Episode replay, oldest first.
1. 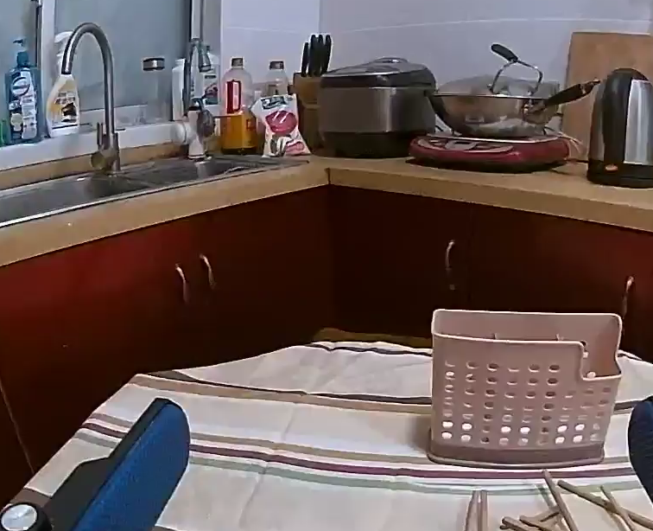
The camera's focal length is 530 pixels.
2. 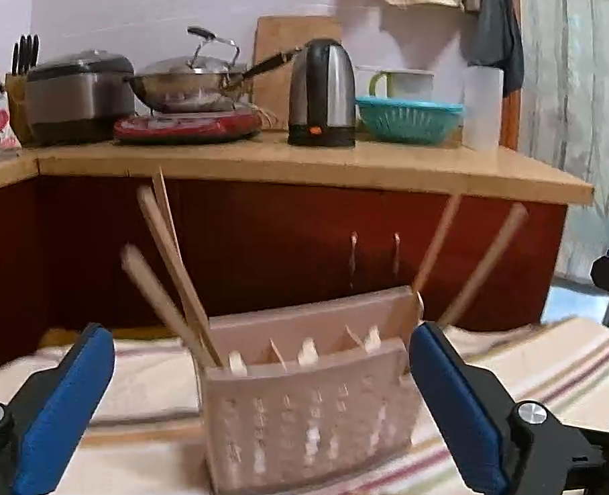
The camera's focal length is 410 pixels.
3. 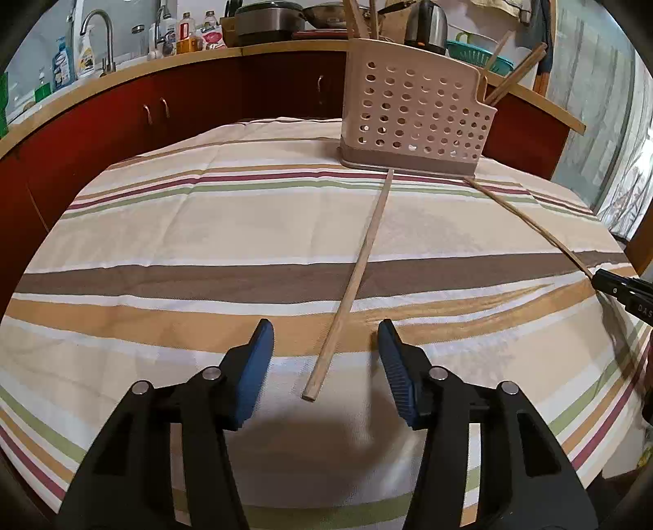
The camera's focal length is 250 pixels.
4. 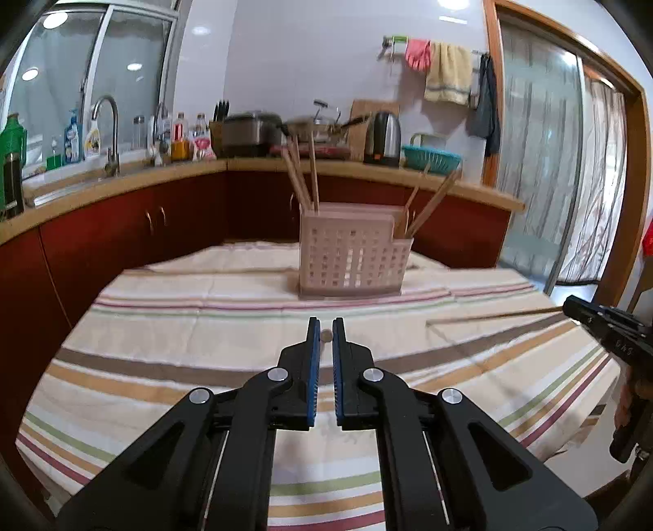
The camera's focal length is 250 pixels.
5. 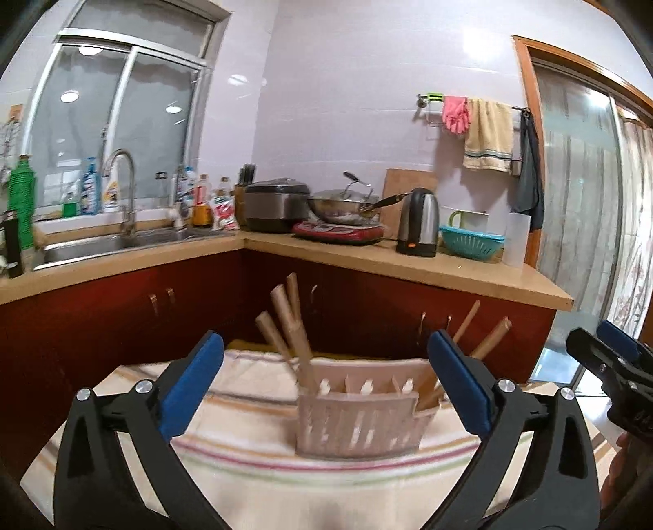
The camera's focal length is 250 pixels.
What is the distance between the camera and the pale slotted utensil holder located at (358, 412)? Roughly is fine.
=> about 10 in
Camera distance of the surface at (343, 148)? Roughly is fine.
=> about 50 in
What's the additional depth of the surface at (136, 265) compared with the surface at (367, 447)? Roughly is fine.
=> about 11 in
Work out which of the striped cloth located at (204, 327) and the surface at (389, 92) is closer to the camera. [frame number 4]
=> the striped cloth located at (204, 327)
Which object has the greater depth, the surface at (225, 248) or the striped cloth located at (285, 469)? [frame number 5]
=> the surface at (225, 248)
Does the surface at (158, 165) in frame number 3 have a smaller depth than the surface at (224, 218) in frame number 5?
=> yes
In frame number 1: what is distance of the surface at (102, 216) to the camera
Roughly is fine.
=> about 32 in
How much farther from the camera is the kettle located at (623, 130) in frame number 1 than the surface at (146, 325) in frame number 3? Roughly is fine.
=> 29 in
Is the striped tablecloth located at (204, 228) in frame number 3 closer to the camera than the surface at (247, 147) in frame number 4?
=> yes
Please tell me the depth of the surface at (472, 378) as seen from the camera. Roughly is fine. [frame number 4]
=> about 10 in
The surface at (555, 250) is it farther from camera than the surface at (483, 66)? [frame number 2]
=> no
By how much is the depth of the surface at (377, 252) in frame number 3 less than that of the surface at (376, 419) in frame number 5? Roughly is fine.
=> 3 in
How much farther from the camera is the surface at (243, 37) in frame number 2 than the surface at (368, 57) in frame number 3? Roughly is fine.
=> 38 in
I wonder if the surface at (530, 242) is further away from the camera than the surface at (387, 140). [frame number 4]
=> yes
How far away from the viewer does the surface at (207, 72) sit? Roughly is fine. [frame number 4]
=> about 46 in
